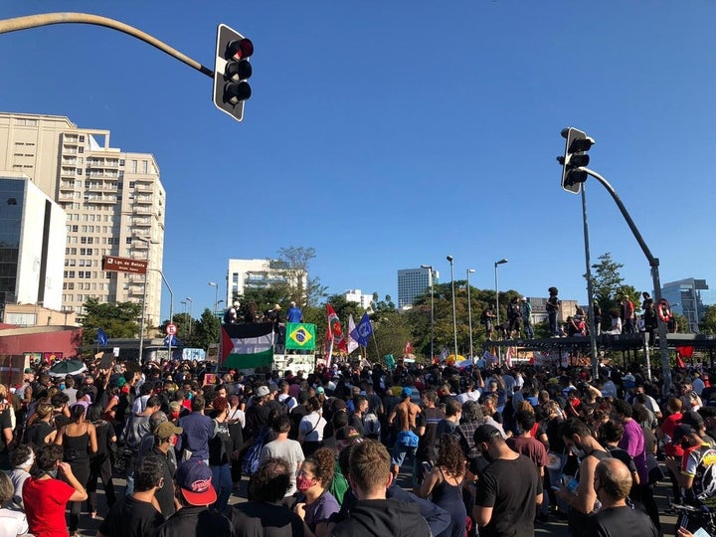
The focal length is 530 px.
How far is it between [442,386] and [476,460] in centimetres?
490

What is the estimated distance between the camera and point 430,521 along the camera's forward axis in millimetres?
3525

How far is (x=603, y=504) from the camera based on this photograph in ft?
11.2

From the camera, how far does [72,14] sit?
5.25 metres

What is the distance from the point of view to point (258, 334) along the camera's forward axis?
1786 cm

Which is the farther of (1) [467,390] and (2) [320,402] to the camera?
(1) [467,390]

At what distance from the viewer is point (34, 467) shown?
15.2 feet

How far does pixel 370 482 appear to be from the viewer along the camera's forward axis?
2881mm

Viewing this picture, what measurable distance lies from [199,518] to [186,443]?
11.9ft

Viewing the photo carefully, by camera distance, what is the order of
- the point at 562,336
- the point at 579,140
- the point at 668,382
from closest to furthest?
the point at 579,140
the point at 668,382
the point at 562,336

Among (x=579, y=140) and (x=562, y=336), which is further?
(x=562, y=336)

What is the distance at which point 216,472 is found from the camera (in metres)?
7.02

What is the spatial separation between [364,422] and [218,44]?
5.56 metres

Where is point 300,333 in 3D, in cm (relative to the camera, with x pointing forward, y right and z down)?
(1955, -211, 240)

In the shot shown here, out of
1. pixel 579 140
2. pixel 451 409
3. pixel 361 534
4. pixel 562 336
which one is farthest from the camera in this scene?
pixel 562 336

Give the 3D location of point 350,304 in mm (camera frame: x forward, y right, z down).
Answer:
(59062, -830, 4038)

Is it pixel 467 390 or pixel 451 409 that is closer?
pixel 451 409

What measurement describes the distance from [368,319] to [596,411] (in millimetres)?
14915

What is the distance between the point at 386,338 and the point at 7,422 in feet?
132

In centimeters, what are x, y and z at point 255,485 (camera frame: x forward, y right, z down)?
(335, -65, 137)

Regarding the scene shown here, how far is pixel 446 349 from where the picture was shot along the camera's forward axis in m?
31.7

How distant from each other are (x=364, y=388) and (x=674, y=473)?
629 cm

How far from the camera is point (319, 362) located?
86.4 ft
